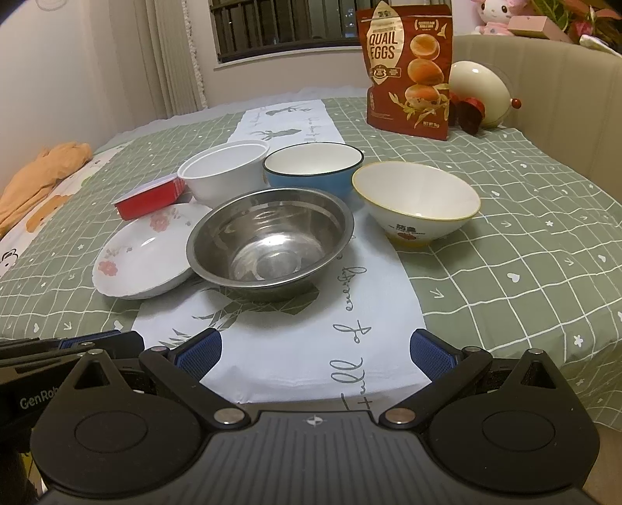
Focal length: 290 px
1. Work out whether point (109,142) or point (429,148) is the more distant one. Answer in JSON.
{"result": "point (109,142)"}
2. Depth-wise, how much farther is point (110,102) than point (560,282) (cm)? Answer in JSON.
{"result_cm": 109.5}
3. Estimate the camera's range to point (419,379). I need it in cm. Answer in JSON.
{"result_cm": 20.4}
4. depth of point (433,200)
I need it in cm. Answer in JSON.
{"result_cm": 34.3}
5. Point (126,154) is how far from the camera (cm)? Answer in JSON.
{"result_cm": 86.2}
